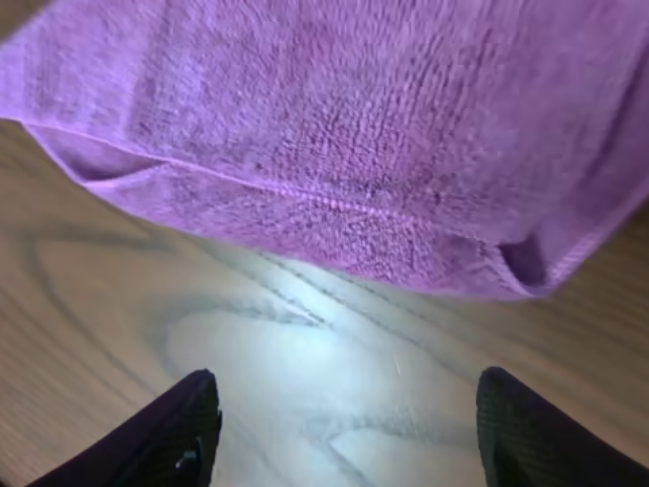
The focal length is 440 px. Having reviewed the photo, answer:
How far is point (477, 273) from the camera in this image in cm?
14.8

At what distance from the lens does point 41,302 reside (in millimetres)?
250

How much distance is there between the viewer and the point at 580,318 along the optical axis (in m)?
0.142

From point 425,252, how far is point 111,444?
0.381 feet

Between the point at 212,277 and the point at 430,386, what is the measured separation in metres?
0.104

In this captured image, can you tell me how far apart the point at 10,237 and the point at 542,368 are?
0.912 ft

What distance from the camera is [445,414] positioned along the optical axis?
16.5 centimetres

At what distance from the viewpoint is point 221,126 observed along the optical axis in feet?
0.612

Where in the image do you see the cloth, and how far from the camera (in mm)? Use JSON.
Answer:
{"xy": [360, 135], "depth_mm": 162}

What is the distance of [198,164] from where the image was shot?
0.190 metres

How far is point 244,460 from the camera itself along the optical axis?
0.679 ft

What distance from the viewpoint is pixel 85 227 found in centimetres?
22.8

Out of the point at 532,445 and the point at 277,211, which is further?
the point at 277,211

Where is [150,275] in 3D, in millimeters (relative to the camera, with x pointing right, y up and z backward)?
(-84, -15, -215)

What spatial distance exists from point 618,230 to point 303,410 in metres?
0.139

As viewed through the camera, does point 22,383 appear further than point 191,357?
Yes

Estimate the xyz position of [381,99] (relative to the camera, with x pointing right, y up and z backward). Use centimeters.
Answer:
(2.1, 5.2, -15.8)
